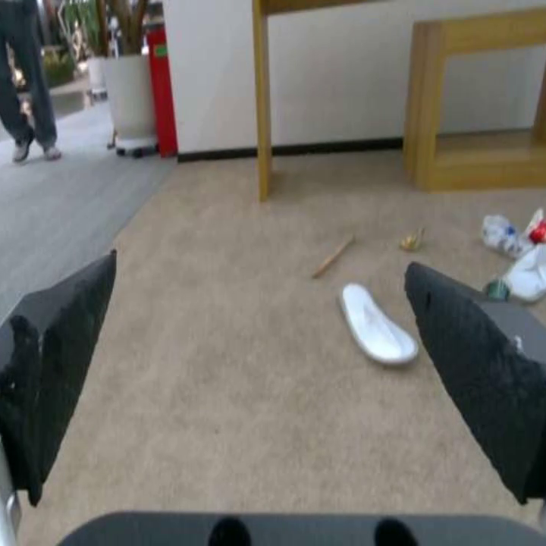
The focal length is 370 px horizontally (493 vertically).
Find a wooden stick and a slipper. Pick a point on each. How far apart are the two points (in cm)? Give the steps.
Wooden stick: at (334, 255), depth ≈ 111.4 cm
Slipper: at (377, 333), depth ≈ 79.8 cm
Difference in the image plane ≈ 13.8 cm
Depth difference = 111.4 − 79.8 = 31.6 cm
Straight-line distance = √(difference in the image plane² + depth difference²) = √(13.8² + 31.6²) = 34.5 cm
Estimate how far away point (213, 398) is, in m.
0.747
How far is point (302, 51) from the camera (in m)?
1.924
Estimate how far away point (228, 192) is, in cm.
168.4
